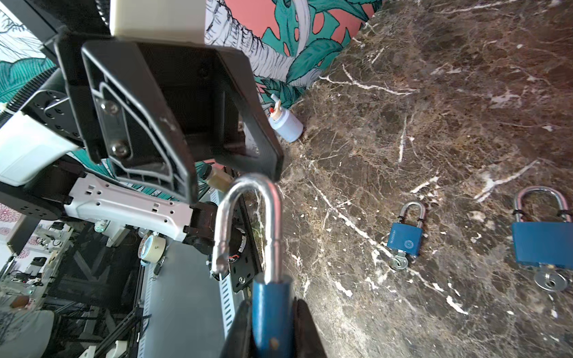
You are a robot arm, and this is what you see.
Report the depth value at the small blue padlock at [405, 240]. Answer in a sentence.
The z-distance from the camera to the small blue padlock at [405, 240] is 31.7 cm.
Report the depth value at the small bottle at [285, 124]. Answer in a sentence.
The z-distance from the camera to the small bottle at [285, 124] is 54.2 cm.
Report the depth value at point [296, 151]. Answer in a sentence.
The z-distance from the camera to point [296, 151] is 56.7 cm.
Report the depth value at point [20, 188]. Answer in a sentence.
The z-distance from the camera to point [20, 188] is 29.7 cm.
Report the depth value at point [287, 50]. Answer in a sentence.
The z-distance from the camera to point [287, 50] is 63.5 cm.
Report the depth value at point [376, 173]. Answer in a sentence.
The z-distance from the camera to point [376, 173] is 40.3 cm.
